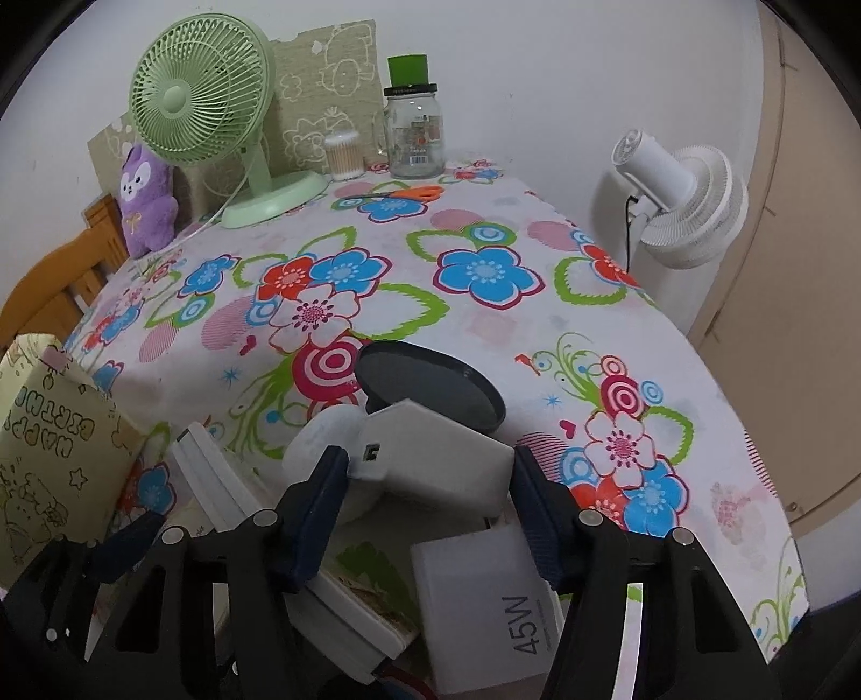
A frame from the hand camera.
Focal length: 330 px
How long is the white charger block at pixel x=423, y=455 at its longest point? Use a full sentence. The object referred to as the white charger block at pixel x=423, y=455 is roughly 5.3 cm long.
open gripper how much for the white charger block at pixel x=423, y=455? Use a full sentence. Edge to edge, the white charger block at pixel x=423, y=455 spans 2.6 cm.
